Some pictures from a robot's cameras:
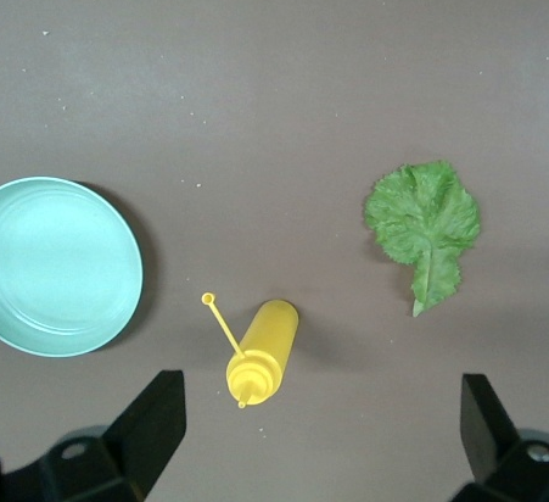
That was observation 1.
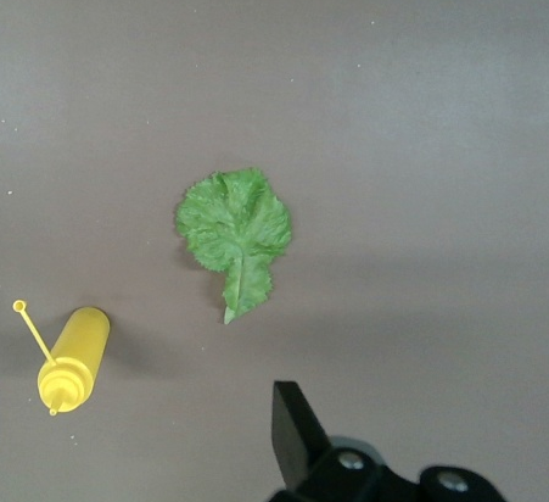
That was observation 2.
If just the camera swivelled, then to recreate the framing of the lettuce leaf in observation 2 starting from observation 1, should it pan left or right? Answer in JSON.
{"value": "right"}

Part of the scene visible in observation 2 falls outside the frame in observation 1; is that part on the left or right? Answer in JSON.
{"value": "right"}

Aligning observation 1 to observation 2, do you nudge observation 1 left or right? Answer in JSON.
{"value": "left"}

